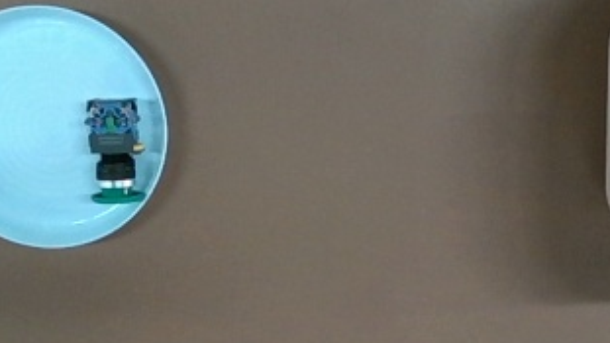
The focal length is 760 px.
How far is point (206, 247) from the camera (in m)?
0.610
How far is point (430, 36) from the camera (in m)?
0.573
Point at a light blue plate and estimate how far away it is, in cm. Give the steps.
Pixel: (10, 89)
Edges: (44, 6), (44, 247)
Span in pixels = 247 - 6 = 241 px
Real span ≈ 18.4 cm
Depth = focal length * real span / span in pixels = 760 * 18.4 / 241 = 58.0 cm
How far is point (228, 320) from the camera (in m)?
0.623
